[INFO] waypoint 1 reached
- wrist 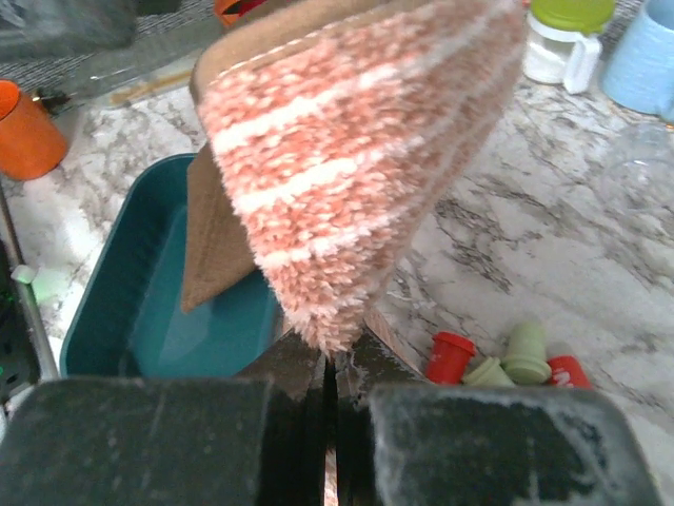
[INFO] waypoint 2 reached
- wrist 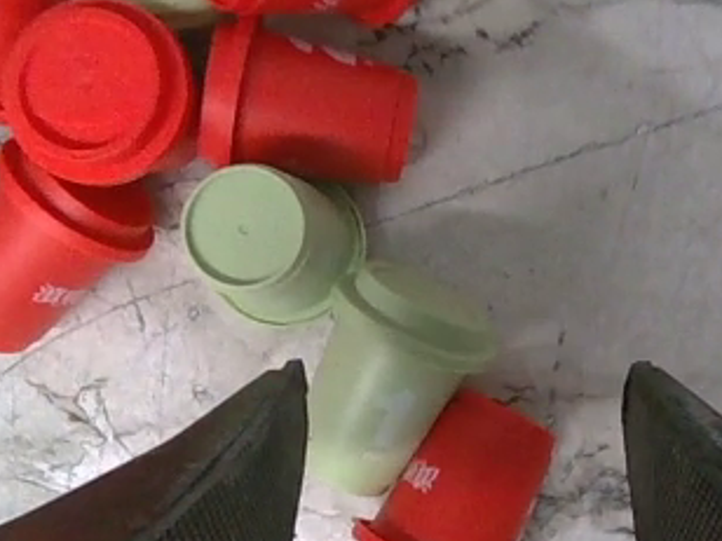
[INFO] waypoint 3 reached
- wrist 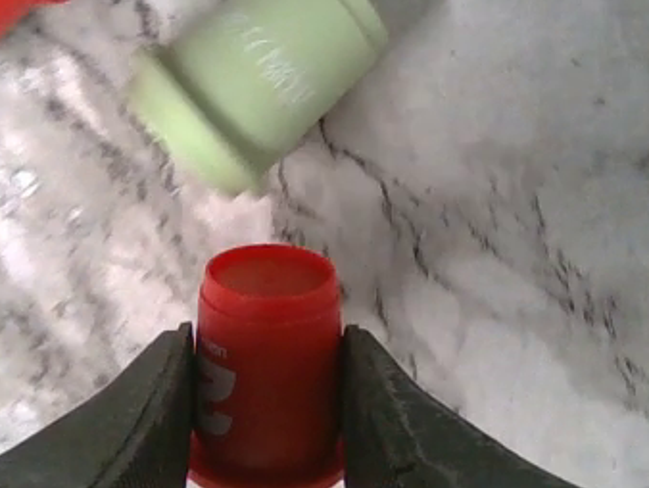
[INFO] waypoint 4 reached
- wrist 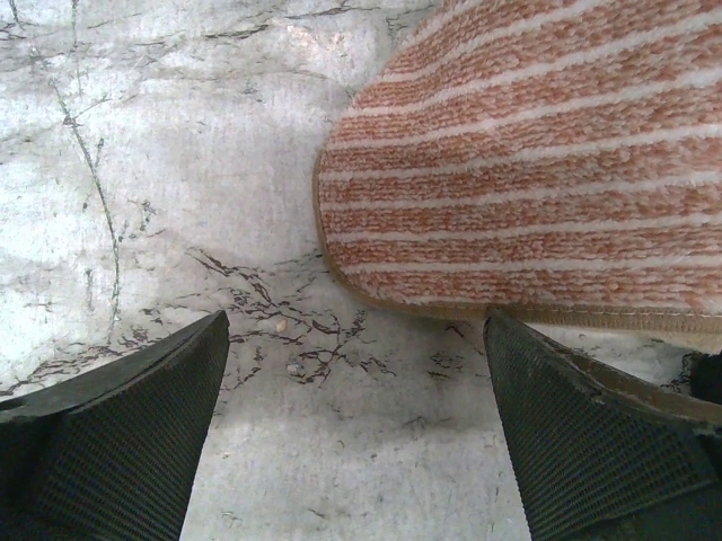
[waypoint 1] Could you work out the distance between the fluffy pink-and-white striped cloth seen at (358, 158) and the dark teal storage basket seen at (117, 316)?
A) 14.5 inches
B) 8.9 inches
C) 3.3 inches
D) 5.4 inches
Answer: A) 14.5 inches
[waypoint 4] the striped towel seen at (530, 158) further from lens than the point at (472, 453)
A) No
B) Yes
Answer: A) No
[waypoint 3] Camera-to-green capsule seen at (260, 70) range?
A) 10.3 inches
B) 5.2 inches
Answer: B) 5.2 inches
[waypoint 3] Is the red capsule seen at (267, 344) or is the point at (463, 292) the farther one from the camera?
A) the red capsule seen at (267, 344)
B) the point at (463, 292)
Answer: B) the point at (463, 292)
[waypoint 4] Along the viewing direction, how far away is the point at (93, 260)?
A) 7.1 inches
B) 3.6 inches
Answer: A) 7.1 inches
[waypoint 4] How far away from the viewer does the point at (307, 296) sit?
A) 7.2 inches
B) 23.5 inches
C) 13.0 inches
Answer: A) 7.2 inches
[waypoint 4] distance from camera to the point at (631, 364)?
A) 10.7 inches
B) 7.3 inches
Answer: B) 7.3 inches
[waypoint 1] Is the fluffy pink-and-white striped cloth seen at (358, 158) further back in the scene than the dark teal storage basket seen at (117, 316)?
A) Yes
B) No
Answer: B) No
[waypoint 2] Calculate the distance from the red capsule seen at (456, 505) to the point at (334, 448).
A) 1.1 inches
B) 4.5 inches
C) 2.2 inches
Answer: A) 1.1 inches
